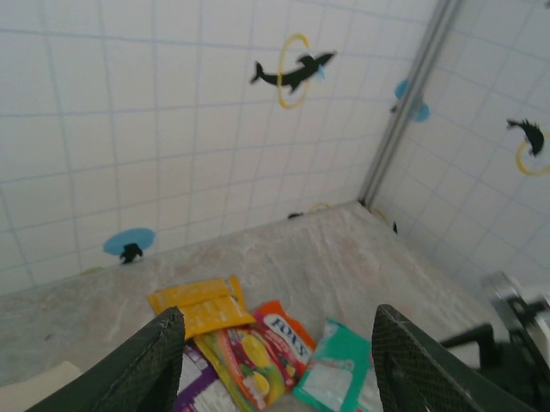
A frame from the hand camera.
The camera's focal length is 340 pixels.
**In the image from the wrist camera, what shift lines the gripper up on the teal packet seen at (333, 379)? [mm]**
80 millimetres right, then 357 millimetres down

**Give the along-axis distance from the fingertip plane to the teal packet seen at (333, 379). [mm]**
236 millimetres

